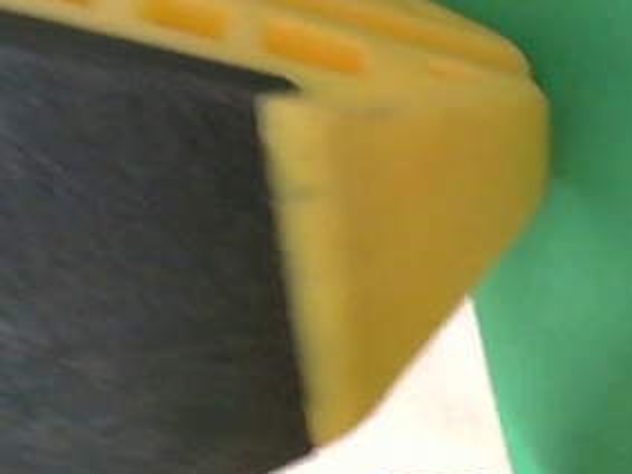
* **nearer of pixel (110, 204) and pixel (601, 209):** pixel (110, 204)
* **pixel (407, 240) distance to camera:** 7.9 cm
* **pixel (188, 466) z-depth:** 7.9 cm
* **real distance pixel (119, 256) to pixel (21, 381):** 1.3 cm
